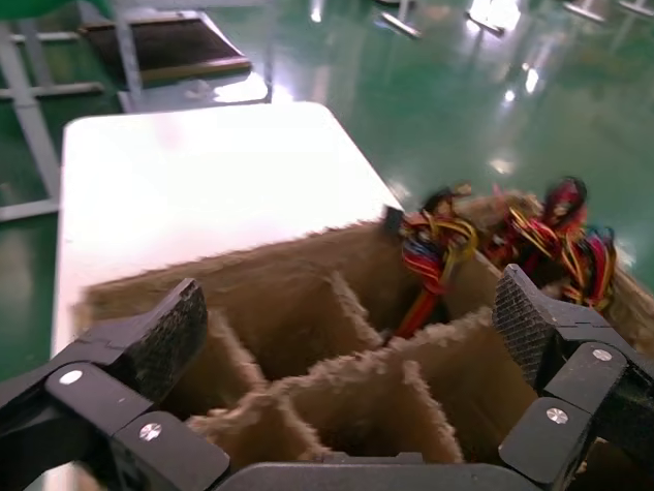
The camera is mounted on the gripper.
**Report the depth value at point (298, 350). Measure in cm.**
The depth is 43.1 cm.

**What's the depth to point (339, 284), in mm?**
387 mm or so.

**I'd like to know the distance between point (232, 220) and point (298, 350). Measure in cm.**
Around 42.3 cm.

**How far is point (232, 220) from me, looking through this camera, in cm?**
Roughly 80.2 cm.

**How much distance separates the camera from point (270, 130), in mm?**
1042 mm or so.

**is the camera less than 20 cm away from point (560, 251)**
no

